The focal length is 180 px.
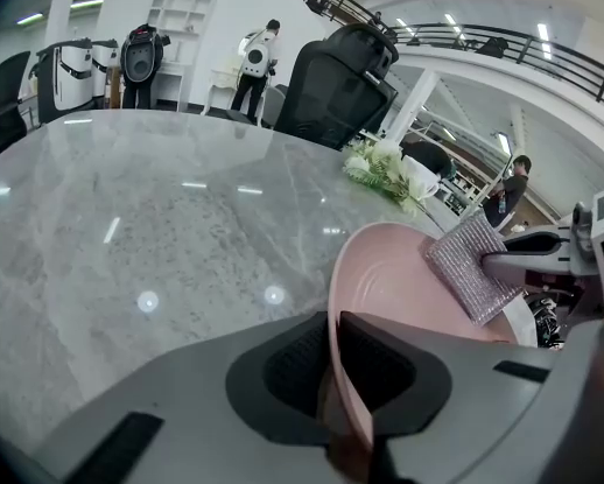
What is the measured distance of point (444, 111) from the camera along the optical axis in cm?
259.1

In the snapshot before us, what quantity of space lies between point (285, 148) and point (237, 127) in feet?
0.38

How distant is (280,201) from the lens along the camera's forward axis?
0.653 feet

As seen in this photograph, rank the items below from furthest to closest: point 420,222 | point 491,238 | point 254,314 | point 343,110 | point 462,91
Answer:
point 462,91
point 343,110
point 420,222
point 491,238
point 254,314

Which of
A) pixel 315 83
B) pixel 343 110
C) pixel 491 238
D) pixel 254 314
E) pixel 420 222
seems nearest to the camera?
pixel 254 314

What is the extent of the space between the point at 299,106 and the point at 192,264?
657 millimetres

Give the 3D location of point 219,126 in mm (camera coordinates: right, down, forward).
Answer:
(-171, -223, 300)

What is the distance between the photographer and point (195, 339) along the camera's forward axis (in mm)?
88

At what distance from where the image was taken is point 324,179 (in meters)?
0.28

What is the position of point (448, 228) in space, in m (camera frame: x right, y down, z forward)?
(0.383, -0.030, 0.366)

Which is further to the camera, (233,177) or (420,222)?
(420,222)

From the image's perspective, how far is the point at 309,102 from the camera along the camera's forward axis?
0.53 m

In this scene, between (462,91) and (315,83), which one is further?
(462,91)

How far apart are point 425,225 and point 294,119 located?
596 mm

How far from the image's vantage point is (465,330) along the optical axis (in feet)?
0.44

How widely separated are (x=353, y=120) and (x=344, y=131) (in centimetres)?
6.8

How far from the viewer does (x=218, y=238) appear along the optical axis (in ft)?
0.46

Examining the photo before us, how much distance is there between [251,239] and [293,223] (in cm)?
4.9

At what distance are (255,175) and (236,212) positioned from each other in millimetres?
80

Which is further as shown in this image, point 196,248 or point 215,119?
point 215,119

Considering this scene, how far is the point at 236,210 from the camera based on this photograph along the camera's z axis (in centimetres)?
16.5

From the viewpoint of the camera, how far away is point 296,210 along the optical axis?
197mm

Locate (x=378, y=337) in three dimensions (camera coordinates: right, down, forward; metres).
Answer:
(0.036, 0.049, 0.078)
